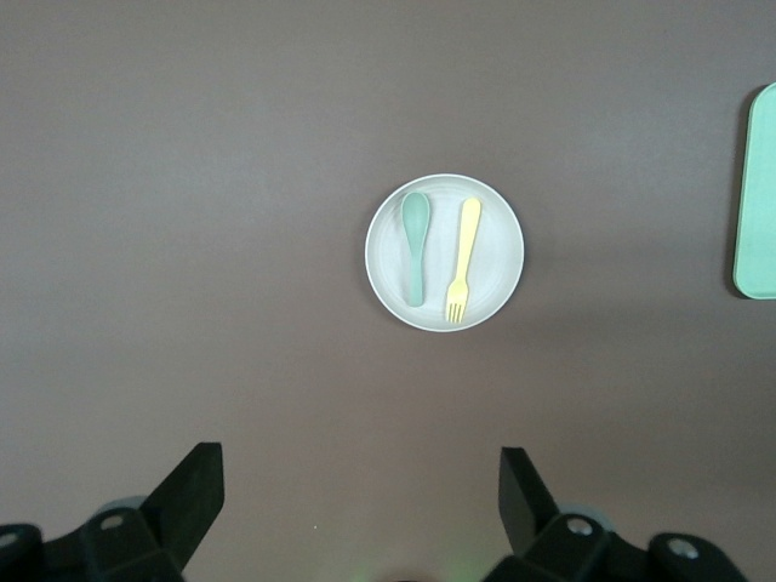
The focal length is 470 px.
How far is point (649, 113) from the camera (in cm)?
57.8
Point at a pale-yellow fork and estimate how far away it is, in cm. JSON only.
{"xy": [462, 257], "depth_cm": 60.7}
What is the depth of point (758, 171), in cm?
57.8
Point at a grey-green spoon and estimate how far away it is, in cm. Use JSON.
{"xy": [414, 245], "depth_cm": 60.2}
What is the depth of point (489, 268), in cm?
61.5
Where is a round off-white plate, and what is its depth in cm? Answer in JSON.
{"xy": [505, 224], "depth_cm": 60.0}
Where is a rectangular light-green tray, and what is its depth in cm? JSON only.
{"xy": [758, 194], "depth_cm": 58.3}
